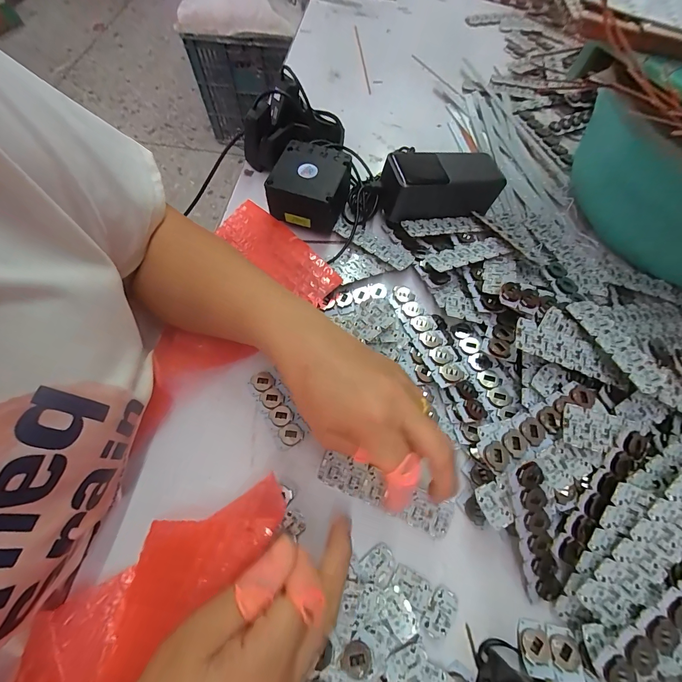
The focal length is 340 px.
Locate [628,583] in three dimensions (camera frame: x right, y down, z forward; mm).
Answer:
(189, 160, 221)

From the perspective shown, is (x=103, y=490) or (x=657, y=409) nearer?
(x=103, y=490)

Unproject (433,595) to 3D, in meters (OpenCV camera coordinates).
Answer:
(0.066, 0.183, 0.241)

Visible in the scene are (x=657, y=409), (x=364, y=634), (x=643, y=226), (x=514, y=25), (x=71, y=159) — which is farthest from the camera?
(x=514, y=25)

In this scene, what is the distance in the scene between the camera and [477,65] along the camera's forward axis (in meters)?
0.504

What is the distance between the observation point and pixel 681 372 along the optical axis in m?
0.261

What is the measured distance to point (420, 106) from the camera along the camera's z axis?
0.485 metres

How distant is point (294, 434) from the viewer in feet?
0.934

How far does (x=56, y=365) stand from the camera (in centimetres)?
17.8

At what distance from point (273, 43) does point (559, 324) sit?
4.444 feet

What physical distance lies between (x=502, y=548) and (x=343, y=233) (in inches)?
12.84

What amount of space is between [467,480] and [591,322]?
0.556 feet

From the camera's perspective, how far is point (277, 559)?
0.197 metres

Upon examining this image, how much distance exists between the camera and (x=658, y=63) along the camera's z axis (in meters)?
0.237

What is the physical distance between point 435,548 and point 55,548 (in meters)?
0.244

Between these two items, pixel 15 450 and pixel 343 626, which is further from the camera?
pixel 343 626

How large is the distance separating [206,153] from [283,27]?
583mm

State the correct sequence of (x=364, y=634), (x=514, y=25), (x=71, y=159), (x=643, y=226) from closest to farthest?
1. (x=71, y=159)
2. (x=364, y=634)
3. (x=643, y=226)
4. (x=514, y=25)

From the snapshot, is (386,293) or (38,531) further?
(386,293)

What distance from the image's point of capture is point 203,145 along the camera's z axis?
1.499 metres

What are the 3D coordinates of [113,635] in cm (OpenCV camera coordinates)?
(-15.0, 19.4, 22.2)

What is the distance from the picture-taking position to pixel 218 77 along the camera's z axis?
4.164 ft

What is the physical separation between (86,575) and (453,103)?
2.160 feet
